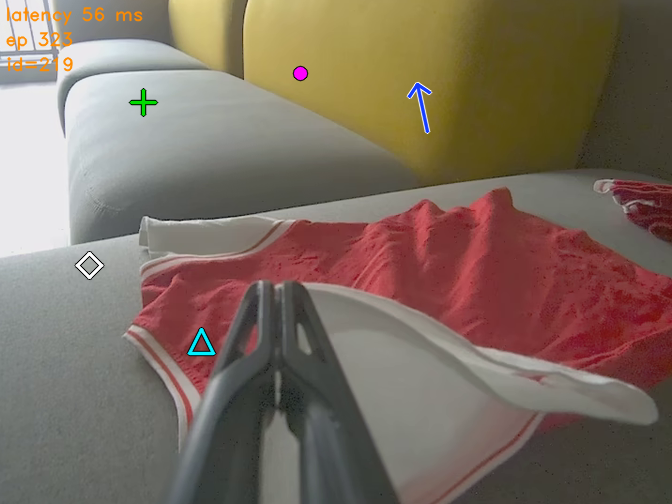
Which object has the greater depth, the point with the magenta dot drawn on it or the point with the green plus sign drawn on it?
the point with the magenta dot drawn on it
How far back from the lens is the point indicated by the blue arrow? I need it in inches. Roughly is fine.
33 inches
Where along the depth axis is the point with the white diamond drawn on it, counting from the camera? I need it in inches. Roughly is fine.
16 inches
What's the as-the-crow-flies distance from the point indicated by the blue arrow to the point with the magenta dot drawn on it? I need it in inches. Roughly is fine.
19 inches
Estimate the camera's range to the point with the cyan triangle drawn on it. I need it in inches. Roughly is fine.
12 inches
